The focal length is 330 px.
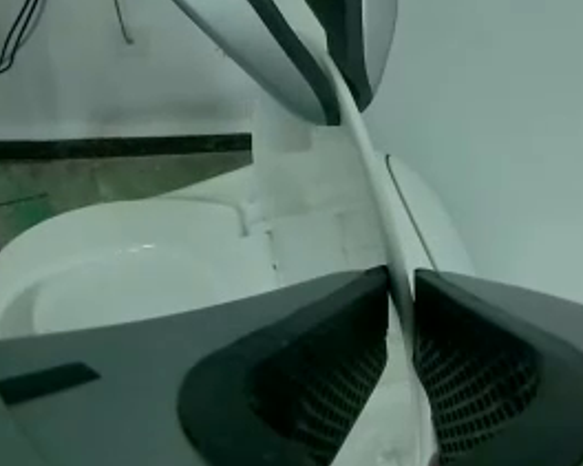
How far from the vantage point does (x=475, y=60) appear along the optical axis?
1.613 feet

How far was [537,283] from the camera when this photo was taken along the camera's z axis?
0.504m

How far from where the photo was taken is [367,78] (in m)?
0.118

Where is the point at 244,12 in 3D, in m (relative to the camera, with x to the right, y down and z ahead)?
(-0.021, -0.072, 0.101)

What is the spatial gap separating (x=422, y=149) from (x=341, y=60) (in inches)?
25.62

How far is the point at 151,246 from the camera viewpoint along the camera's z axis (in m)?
0.487

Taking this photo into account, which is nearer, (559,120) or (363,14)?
(363,14)

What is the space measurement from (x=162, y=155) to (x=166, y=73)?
29.4 centimetres

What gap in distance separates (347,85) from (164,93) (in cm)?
77.4

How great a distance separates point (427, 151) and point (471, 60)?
234 millimetres

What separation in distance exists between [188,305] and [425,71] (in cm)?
62.1

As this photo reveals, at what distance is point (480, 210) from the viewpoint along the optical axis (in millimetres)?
587

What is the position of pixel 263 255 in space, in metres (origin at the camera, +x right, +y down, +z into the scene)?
(-0.038, 0.030, 0.495)

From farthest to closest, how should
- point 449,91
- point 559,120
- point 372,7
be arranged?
point 449,91
point 559,120
point 372,7

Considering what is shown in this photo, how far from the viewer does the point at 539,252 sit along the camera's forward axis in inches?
19.09

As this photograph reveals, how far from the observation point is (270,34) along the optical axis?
10.6 centimetres

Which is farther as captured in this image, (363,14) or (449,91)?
(449,91)

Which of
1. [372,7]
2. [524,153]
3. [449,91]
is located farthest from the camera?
[449,91]

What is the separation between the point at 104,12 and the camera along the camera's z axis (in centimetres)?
53.4

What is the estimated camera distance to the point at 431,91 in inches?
24.54

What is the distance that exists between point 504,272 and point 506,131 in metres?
0.273

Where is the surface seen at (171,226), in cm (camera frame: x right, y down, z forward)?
(-16.8, -0.4, 49.7)
